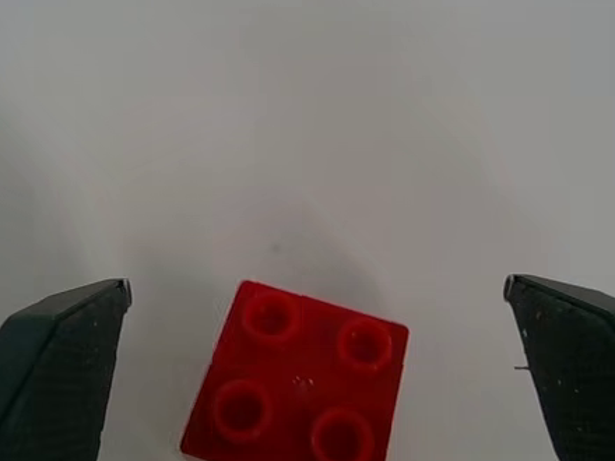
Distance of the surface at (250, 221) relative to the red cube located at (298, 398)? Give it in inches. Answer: 2.7
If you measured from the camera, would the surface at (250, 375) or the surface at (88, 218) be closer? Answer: surface at (250, 375)
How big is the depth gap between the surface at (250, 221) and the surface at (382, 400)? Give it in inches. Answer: 2.3
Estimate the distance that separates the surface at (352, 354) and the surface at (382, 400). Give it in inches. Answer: 0.4
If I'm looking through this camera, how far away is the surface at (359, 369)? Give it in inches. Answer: 3.8
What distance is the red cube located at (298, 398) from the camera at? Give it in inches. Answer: 3.8
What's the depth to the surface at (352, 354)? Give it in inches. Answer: 3.9
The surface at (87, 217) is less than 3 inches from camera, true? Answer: No
